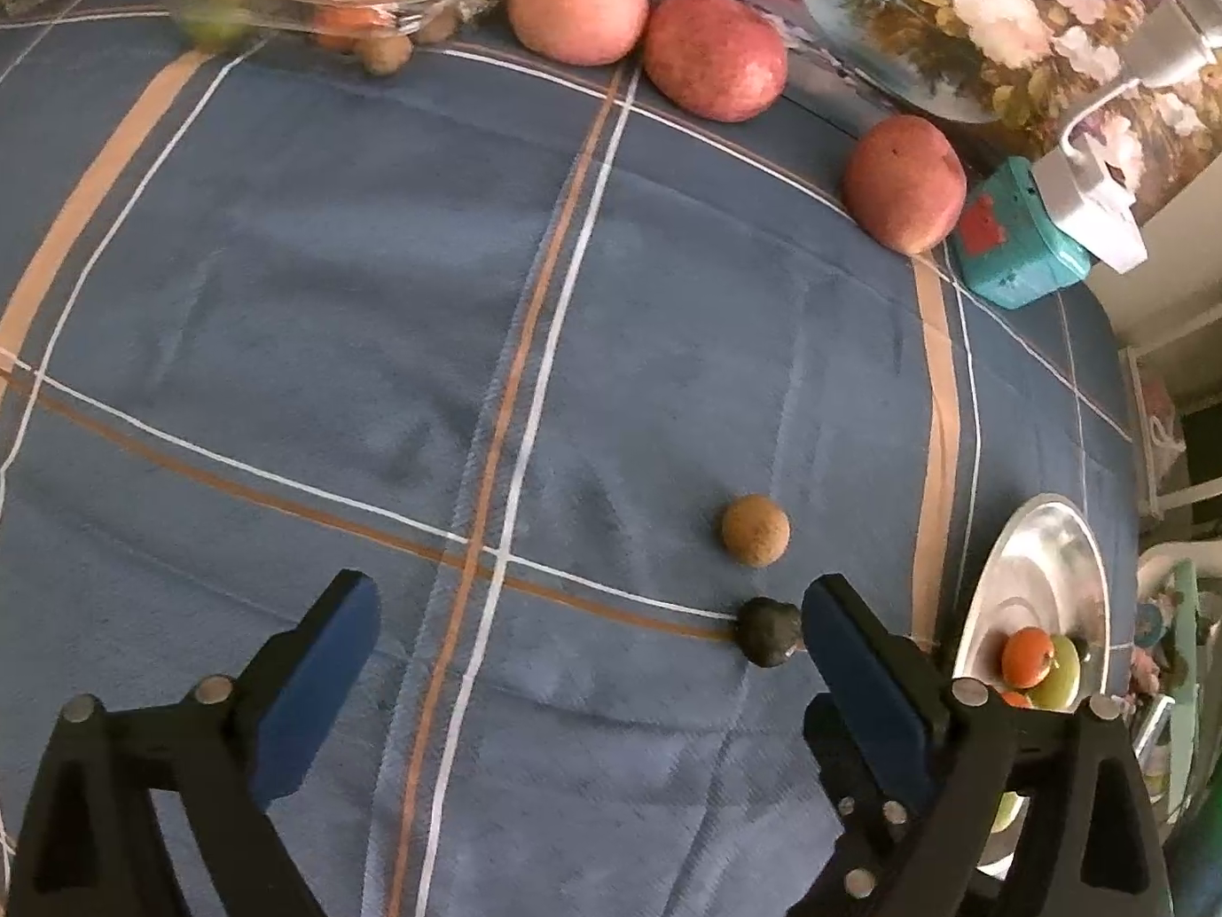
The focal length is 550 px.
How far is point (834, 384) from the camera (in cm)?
22.0
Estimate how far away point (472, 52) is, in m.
0.22
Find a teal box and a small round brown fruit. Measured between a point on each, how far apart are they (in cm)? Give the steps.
Teal box: pixel (1012, 253), depth ≈ 24.9 cm
Small round brown fruit: pixel (755, 529), depth ≈ 17.6 cm
Offset across the image ≈ 24.9 cm
Depth offset = 24.9 − 17.6 = 7.3 cm
Distance = √(offset across the image² + depth offset²) = √(24.9² + 7.3²) = 25.9 cm
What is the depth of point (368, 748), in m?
0.14
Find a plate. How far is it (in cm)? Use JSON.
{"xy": [1027, 561], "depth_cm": 24.2}
